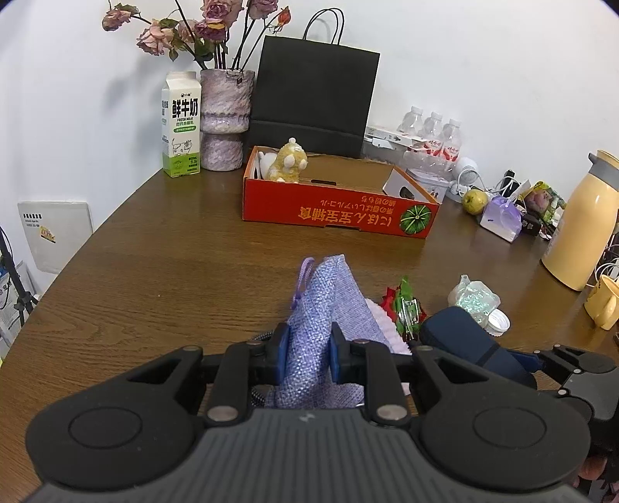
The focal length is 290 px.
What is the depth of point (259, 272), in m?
0.346
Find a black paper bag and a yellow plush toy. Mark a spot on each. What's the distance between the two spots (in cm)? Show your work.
Black paper bag: at (312, 91), depth: about 54.4 cm
Yellow plush toy: at (291, 159), depth: about 49.7 cm
Offset across the image: about 18.5 cm
Depth offset = 54.4 - 49.7 = 4.7 cm
Straight-line distance = sqrt(offset across the image^2 + depth offset^2) = sqrt(18.5^2 + 4.7^2) = 19.1 cm
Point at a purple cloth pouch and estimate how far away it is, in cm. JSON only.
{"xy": [332, 296], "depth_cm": 14.5}
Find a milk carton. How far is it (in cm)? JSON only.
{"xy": [181, 93], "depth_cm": 47.8}
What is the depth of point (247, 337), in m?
0.260
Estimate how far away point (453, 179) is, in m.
0.751
